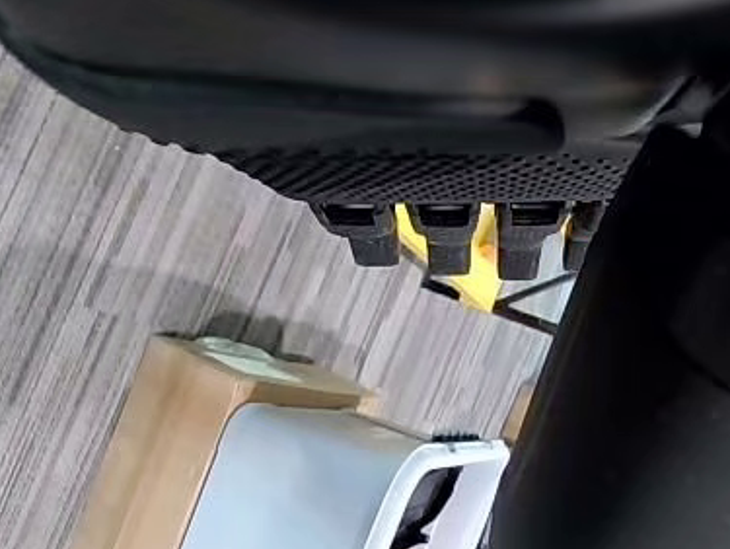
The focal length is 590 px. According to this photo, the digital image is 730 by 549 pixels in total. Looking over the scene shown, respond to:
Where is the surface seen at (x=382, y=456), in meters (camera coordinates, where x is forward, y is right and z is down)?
(0.711, 0.021, 0.221)

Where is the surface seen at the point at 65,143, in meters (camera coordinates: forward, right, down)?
(0.796, -0.340, -0.150)

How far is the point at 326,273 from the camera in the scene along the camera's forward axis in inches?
46.56

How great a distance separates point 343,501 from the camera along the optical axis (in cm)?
72.7

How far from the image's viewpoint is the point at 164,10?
0.187 feet

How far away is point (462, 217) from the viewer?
154 mm

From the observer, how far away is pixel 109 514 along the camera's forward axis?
3.004 ft

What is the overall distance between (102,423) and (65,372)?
10.3 centimetres

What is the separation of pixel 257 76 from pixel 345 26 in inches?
0.49

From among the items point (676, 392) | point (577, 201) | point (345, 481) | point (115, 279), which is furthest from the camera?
point (115, 279)

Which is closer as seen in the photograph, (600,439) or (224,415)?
(600,439)

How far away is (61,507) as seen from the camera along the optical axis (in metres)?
0.92

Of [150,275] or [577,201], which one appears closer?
[577,201]

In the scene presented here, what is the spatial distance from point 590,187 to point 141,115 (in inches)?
2.85

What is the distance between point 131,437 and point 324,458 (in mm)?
325

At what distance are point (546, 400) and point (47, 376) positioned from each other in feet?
2.97

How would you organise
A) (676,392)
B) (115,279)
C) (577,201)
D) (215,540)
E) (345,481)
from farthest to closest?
(115,279), (215,540), (345,481), (577,201), (676,392)

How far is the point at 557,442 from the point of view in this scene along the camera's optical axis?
0.198 feet

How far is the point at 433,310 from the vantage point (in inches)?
60.24

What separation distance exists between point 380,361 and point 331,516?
0.68 m

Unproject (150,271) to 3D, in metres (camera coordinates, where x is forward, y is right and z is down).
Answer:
(0.921, -0.293, -0.001)

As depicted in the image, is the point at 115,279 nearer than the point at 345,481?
No

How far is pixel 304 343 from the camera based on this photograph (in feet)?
3.92
